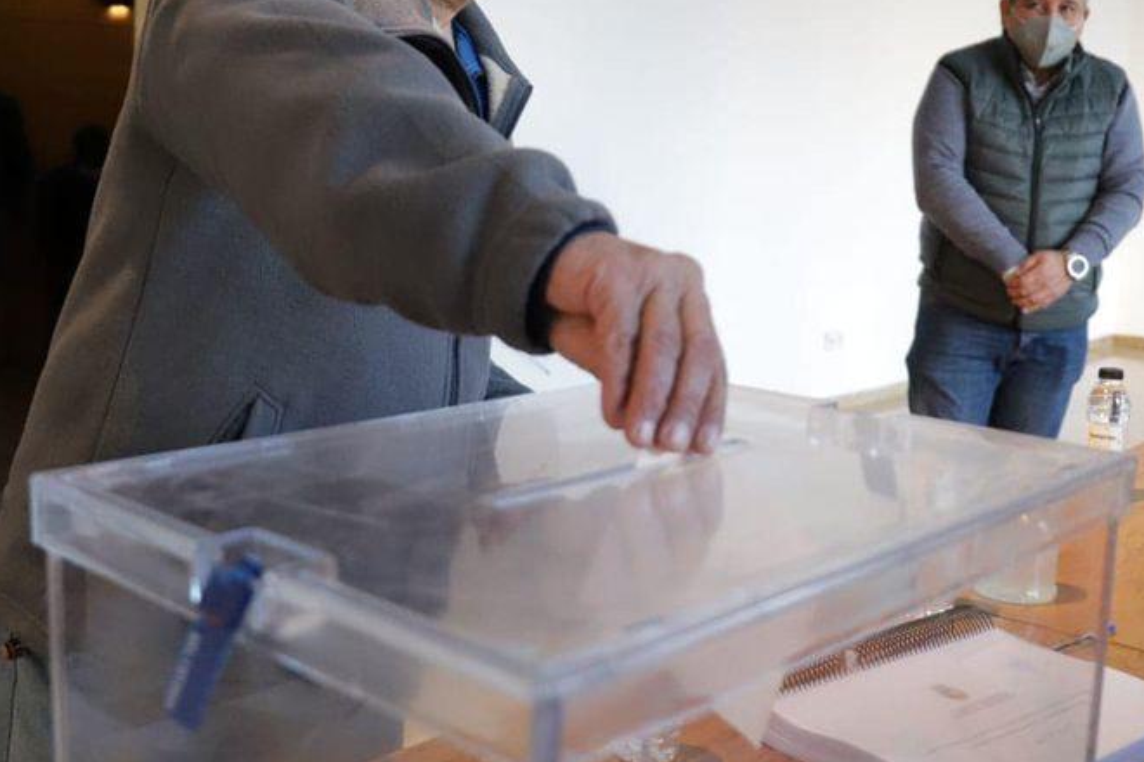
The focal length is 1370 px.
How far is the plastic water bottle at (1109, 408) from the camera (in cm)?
208.2
